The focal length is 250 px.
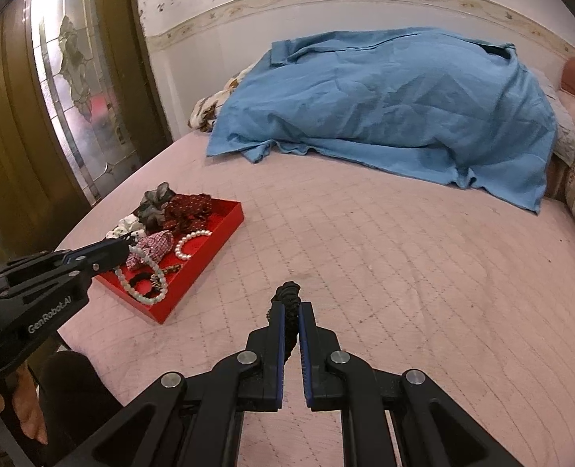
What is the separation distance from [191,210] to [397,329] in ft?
1.189

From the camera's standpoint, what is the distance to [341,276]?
0.319 m

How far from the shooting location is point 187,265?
1.024ft

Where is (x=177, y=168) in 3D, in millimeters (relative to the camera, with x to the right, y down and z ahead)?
(-326, -198, 663)

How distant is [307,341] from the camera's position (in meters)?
0.088

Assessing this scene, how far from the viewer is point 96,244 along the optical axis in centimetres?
14.6

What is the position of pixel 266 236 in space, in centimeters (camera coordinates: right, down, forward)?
(-3.3, 0.4, 39.5)

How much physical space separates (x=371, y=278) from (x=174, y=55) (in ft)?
4.442

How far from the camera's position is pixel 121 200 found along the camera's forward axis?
0.583 m

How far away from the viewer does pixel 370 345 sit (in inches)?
9.45

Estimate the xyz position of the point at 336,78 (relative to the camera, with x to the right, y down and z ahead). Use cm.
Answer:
(13.3, -42.6, 56.8)

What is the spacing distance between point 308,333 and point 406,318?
221mm

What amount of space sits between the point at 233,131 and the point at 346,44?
0.492m

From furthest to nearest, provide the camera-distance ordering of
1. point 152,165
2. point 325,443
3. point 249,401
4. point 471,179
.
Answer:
point 152,165 → point 471,179 → point 325,443 → point 249,401

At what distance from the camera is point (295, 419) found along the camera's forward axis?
18.6 cm

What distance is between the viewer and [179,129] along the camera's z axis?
120.7cm

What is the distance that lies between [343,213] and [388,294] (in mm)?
175

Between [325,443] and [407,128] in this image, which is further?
[407,128]

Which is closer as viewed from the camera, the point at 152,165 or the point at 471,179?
the point at 471,179

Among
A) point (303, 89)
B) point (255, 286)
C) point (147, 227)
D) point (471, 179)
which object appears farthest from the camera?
point (303, 89)

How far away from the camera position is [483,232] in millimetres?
340

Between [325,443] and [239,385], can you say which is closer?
[239,385]

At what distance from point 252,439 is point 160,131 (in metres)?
1.373
